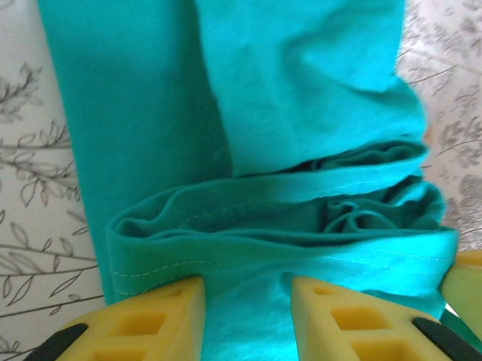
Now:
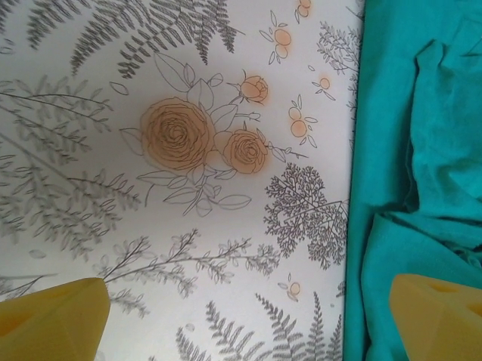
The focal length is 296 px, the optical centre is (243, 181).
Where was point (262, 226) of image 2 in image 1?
out of view
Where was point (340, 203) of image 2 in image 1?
out of view
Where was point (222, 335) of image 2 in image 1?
out of view
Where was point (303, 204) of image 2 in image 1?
out of view
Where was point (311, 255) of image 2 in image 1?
out of view
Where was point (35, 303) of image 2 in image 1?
on the gripper
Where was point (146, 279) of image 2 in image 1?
out of view
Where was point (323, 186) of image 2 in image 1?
out of view
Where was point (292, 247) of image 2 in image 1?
out of view
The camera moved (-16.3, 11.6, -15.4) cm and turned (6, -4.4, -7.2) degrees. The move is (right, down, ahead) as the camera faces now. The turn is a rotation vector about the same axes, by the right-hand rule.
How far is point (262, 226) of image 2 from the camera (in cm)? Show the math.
Same point in image 1: out of view, so can't triangulate
Depth by eye ≈ 17.6 cm
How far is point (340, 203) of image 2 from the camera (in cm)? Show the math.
Same point in image 1: out of view, so can't triangulate
Depth by eye ≈ 20.5 cm
